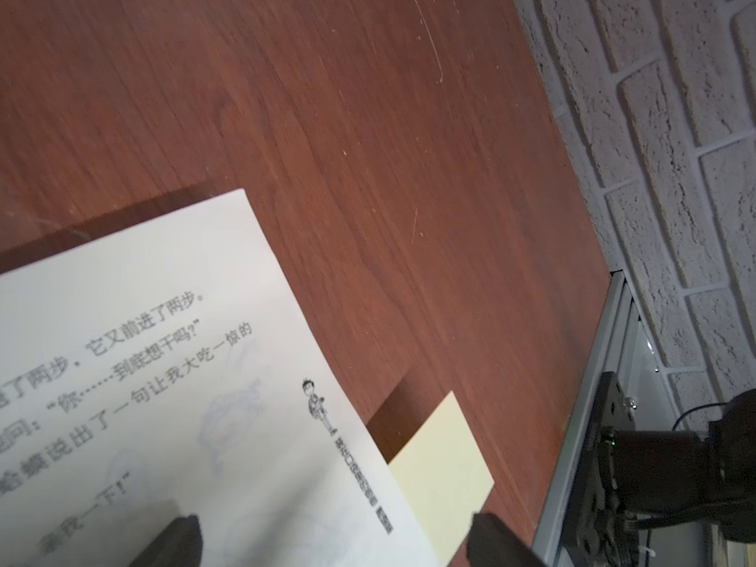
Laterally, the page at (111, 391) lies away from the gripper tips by 6.2 cm to the left.
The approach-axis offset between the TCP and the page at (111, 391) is 1.6 cm.
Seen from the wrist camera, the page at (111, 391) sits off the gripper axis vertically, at 2.7 cm up.
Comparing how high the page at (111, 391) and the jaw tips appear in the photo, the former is higher.
